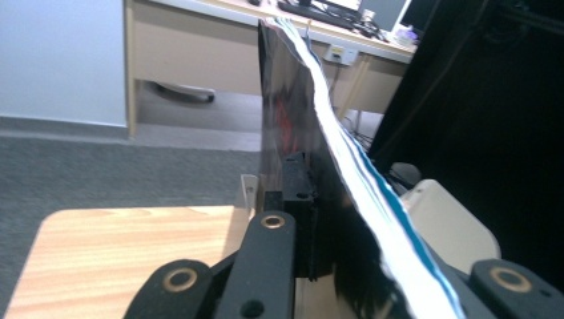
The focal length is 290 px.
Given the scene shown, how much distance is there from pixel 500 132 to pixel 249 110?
4.904 feet

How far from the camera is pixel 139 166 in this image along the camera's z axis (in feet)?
4.52

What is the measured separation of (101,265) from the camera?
1.179 feet

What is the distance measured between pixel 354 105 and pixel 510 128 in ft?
2.62

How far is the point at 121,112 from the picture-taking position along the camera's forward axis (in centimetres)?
142.2

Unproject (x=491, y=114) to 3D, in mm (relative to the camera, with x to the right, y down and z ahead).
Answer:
(993, -207, 1349)

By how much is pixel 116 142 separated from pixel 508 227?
190.0 centimetres

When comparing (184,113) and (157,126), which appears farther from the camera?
(184,113)

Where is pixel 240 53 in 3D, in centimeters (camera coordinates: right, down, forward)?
(-20.1, -51.3, 140.5)

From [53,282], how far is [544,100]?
163.0cm

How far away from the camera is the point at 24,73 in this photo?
1.21m

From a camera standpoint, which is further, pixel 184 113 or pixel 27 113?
pixel 184 113

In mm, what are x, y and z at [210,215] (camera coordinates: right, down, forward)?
(-115, 94, 470)

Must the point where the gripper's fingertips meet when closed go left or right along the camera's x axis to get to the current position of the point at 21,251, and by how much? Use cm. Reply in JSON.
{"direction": "left", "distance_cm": 86.0}

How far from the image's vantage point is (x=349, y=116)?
2.10 m

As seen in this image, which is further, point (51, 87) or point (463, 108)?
point (463, 108)

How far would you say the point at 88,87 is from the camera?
4.277 feet

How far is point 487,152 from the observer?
4.483 ft

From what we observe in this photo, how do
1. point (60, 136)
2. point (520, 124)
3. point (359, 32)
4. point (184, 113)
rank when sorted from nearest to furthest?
point (520, 124) → point (60, 136) → point (359, 32) → point (184, 113)

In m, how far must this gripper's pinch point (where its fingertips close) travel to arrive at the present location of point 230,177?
1.42

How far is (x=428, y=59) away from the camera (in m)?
1.36

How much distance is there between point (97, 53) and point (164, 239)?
1.17m

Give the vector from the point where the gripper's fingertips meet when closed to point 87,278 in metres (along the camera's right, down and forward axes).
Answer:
(-0.244, 0.137, 0.230)

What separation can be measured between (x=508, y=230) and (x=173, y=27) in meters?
1.73

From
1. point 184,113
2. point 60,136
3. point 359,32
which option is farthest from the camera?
point 184,113

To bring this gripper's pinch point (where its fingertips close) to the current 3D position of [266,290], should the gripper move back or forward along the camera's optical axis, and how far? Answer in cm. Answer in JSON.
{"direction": "back", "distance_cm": 5.9}

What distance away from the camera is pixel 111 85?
132.7cm
